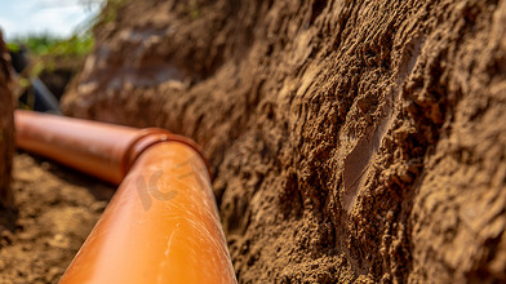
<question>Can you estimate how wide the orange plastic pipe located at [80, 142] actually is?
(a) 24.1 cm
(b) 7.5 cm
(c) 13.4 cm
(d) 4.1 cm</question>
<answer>c</answer>
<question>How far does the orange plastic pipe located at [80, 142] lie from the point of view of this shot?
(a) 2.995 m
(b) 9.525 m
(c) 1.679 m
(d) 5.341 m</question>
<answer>c</answer>
